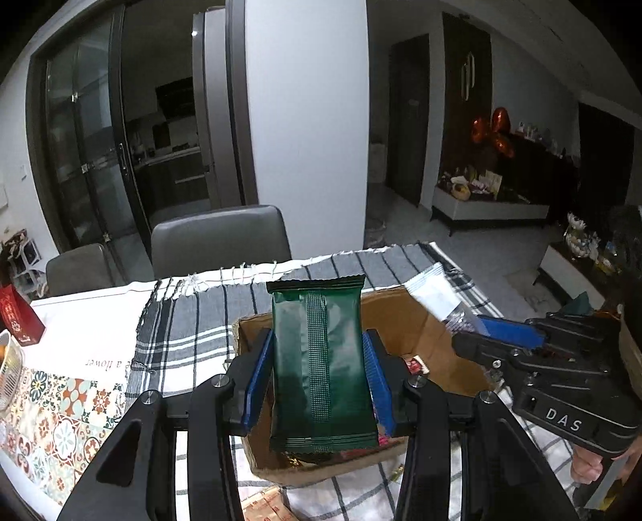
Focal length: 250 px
Distance, the spot at 312,174 to the spot at 222,204? Use mm. Digits only. 599
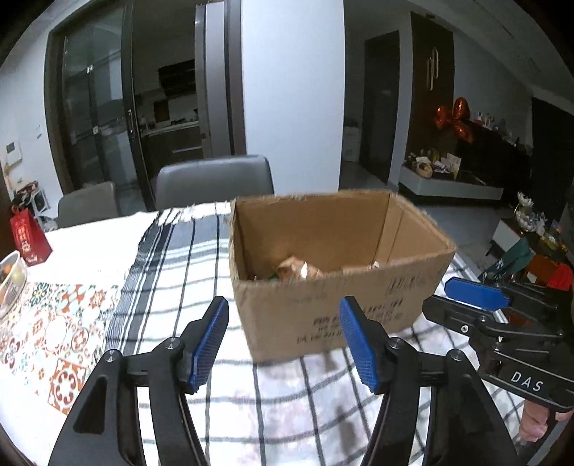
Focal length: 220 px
Distance, the spot at 295,97 to the spot at 217,69? Use mm. Digits only. 532
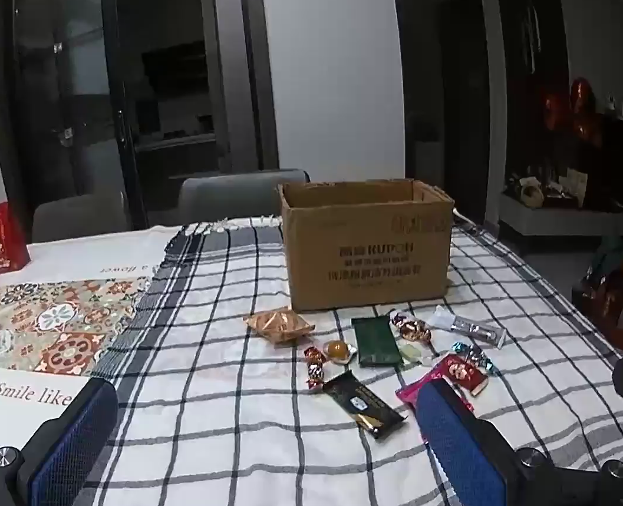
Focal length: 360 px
Distance, the spot at 520,317 to the spot at 217,437? Use mm. Digits only. 441
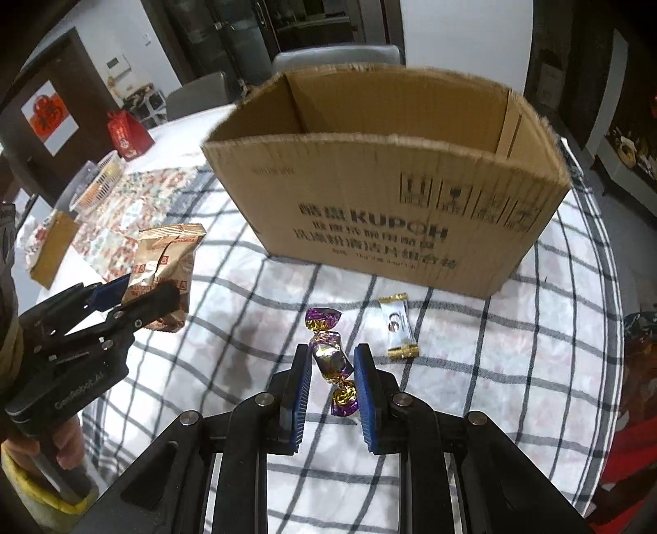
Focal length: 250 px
Distance, the spot at 374,281 to the spot at 374,177? Use mm. Digits only. 128
